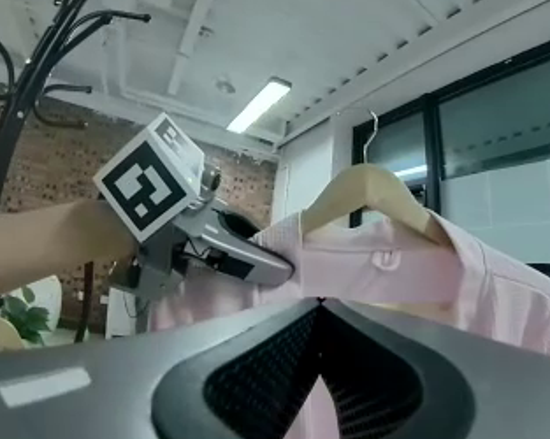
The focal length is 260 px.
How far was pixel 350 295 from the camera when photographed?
249 mm

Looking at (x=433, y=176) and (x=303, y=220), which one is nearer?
(x=303, y=220)

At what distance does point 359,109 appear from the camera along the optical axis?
245.7cm

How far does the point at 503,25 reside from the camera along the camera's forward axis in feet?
3.403

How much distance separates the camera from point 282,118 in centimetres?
335.2

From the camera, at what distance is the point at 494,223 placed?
142.4 cm

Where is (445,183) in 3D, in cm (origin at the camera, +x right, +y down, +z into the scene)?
(133.5, -25.6, 180.7)

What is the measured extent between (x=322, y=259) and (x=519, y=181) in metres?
1.849

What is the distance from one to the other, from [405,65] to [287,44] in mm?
1044

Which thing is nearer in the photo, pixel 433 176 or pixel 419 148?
pixel 433 176

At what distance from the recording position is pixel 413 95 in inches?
78.99

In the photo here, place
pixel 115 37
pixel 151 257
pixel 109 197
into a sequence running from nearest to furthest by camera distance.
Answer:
pixel 109 197, pixel 151 257, pixel 115 37

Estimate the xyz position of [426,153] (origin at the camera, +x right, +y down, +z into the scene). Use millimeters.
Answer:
(1250, -530, 1927)

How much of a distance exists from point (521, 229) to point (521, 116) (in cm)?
81.3

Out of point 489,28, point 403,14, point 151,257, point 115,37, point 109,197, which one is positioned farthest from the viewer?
point 115,37

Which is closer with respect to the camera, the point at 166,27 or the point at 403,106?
the point at 166,27

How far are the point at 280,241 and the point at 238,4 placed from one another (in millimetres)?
2164

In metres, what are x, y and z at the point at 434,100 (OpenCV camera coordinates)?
(1.405, -1.040, 1.927)

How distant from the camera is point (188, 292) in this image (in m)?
0.288

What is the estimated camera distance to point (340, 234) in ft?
0.885

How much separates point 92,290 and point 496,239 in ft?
12.398

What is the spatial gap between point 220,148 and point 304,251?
3.479m

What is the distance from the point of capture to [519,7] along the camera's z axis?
886 mm
